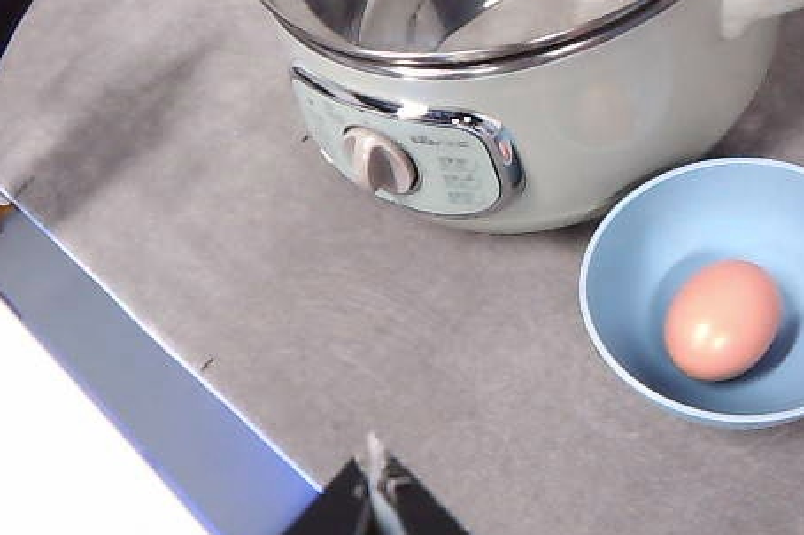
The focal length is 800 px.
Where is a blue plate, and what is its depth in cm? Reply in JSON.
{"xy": [780, 217], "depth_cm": 35.6}
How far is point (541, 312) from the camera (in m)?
0.406
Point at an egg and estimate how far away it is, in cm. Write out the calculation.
Position in the image: (725, 314)
Endpoints: (677, 366), (769, 274)
Size in the image = √((769 − 677)² + (366 − 274)²) = 130 px
True size ≈ 5.5 cm
Depth = focal length × true size ÷ size in the image = 800 × 5.5 ÷ 130 = 33.8 cm
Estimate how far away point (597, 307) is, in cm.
34.9
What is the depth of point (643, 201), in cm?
35.5
